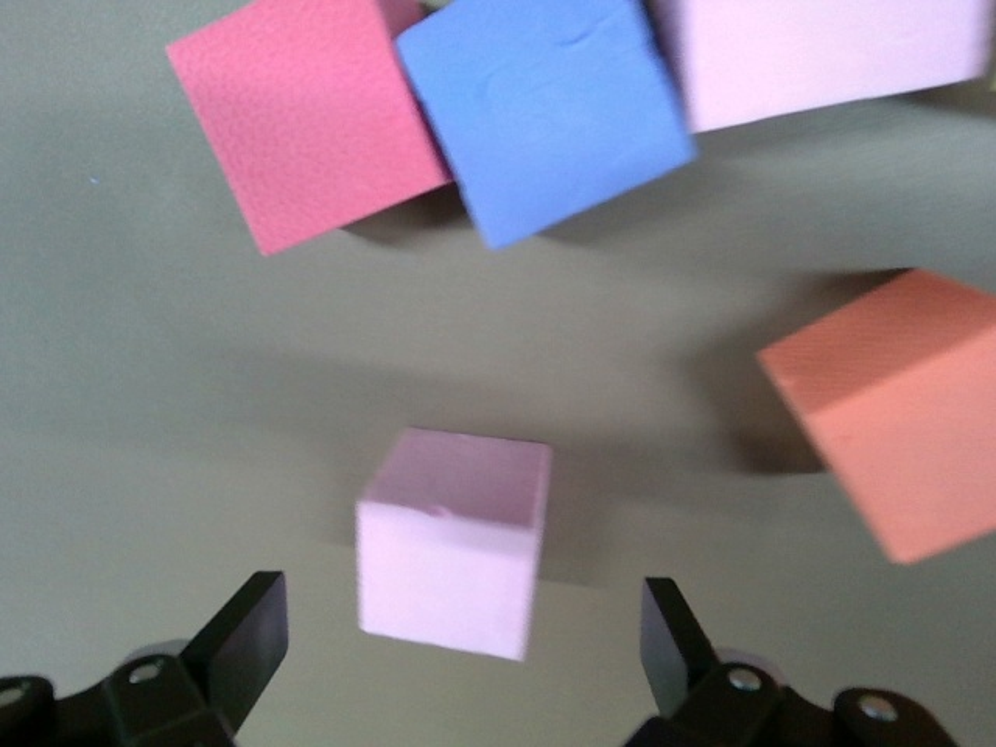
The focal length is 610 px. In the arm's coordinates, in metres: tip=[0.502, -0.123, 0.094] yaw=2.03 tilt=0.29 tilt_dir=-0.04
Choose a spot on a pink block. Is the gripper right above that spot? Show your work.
Pink block: at (453, 536)
Where the gripper would land: (492, 512)
Error right in the picture ~ -0.013 m
Error up in the picture ~ -0.006 m
Picture right, in the arm's axes = (cos(yaw), sin(yaw)) = (cos(2.03), sin(2.03)) = (-0.443, 0.896)
Picture up, in the arm's axes = (-sin(yaw), cos(yaw)) = (-0.896, -0.443)
Move = error right * picture right + error up * picture up = -0.013 * (-0.443, 0.896) + (-0.006) * (-0.896, -0.443) = (0.011, -0.009) m
Goal = tip + move = (0.502, -0.123) + (0.011, -0.009) = (0.513, -0.132) m
Length of the move = sqrt(0.011**2 + (-0.009)**2) = 0.014 m
Lined up (within 0.02 m)? 0.014 < 0.02, so yes
